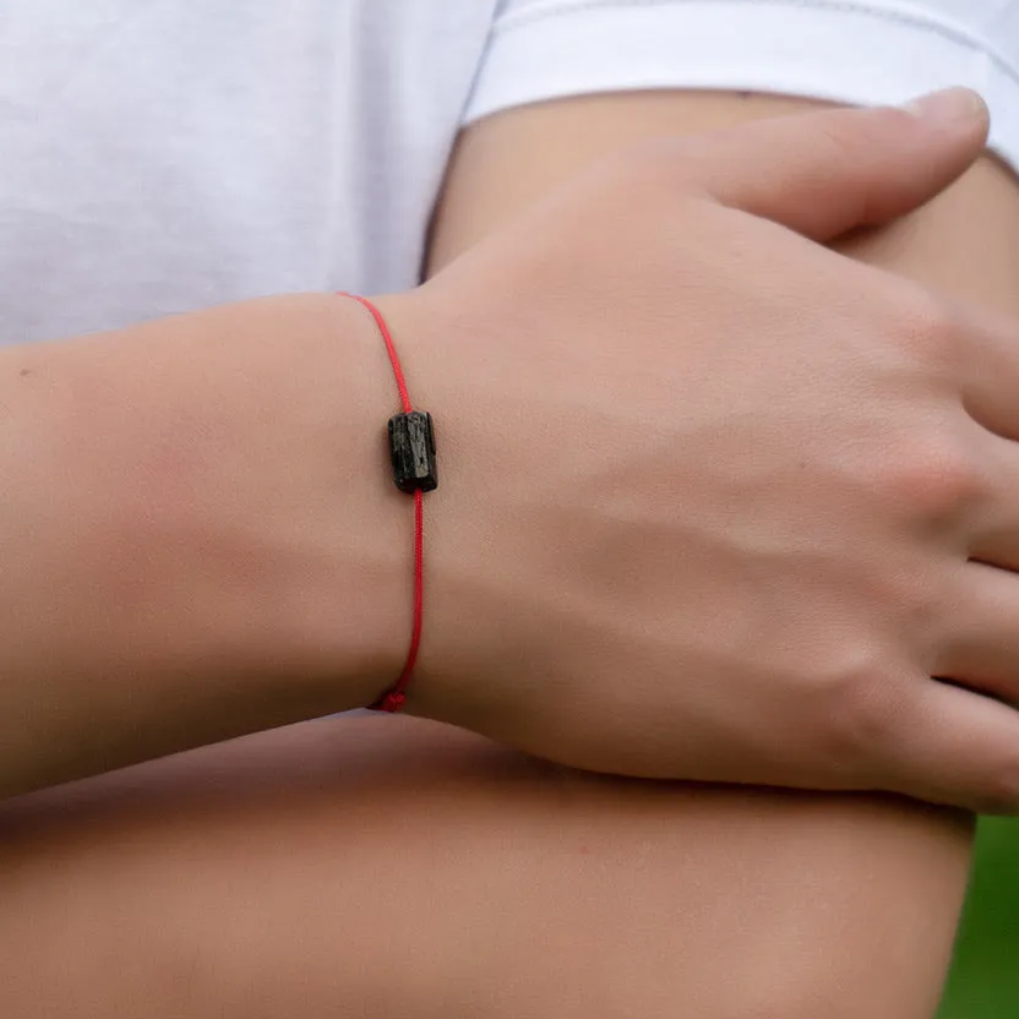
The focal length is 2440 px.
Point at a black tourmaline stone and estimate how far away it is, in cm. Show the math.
Position in the image: (413, 451)
Opposite edges: (408, 410), (417, 489)
Apparent size = sqrt((417 - 408)^2 + (489 - 410)^2) = 80 px
Real size: about 1.1 cm
Distance = focal length * real size / apparent size = 2440 * 1.1 / 80 = 33.5 cm
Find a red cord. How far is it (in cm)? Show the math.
Position in the image: (404, 401)
Opposite edges: (366, 299), (404, 702)
Apparent size = sqrt((404 - 366)^2 + (702 - 299)^2) = 405 px
Real size: about 6.0 cm
Distance = focal length * real size / apparent size = 2440 * 6.0 / 405 = 36.1 cm
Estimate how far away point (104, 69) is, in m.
0.383
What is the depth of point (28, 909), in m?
0.352
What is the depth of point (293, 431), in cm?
35.1
